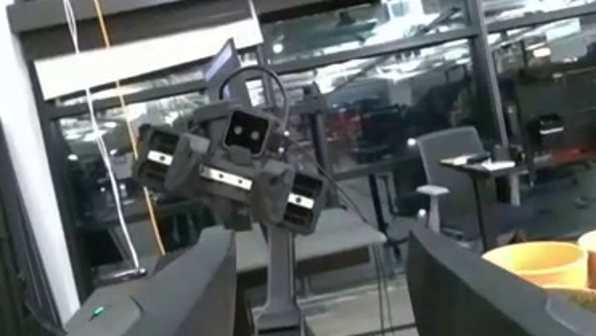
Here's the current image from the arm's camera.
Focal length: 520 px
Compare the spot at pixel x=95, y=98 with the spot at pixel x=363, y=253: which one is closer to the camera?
spot at pixel x=363, y=253
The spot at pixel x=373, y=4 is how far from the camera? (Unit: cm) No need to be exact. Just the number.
376
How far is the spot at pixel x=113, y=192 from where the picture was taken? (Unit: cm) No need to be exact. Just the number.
361
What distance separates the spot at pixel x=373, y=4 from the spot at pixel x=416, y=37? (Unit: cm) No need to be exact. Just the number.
40
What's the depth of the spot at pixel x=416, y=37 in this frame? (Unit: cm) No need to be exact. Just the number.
380
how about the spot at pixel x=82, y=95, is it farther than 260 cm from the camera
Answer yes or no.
yes
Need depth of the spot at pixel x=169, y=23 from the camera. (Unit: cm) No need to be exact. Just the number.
356
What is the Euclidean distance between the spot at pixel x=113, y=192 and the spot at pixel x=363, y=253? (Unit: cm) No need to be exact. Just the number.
279
